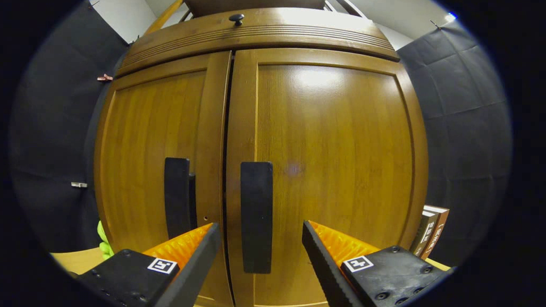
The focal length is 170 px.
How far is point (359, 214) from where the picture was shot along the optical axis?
17.9 centimetres

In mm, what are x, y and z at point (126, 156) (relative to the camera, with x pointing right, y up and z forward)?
(-227, -9, 193)

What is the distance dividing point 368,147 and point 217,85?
0.214 metres

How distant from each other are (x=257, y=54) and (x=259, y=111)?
0.336ft

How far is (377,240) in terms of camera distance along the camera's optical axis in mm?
173

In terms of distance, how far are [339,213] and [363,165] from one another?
69 mm

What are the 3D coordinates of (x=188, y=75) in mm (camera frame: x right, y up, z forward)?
(-124, 131, 205)

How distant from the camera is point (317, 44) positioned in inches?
8.06

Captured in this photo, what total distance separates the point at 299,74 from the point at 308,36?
9.6 cm

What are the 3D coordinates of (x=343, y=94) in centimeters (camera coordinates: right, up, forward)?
(9.3, 8.4, 19.4)

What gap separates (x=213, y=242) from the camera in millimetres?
125

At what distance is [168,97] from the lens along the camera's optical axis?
0.202m

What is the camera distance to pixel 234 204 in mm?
186

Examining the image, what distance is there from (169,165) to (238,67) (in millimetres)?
169

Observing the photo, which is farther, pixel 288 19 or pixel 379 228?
pixel 288 19

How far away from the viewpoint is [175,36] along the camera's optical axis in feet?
0.715

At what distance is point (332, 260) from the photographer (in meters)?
0.080

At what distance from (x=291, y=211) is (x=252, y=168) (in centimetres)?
7.6

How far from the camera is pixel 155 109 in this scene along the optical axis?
0.658ft
